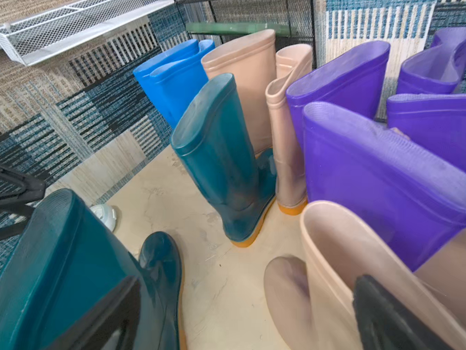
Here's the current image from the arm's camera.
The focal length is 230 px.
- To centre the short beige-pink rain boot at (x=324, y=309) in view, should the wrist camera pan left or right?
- right
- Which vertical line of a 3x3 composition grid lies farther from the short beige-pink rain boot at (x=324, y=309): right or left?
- left
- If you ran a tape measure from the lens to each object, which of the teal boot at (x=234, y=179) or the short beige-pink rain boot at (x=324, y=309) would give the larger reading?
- the teal boot
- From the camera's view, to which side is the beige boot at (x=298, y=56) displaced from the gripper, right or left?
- right
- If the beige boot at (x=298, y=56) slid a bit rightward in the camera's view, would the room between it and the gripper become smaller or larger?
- larger
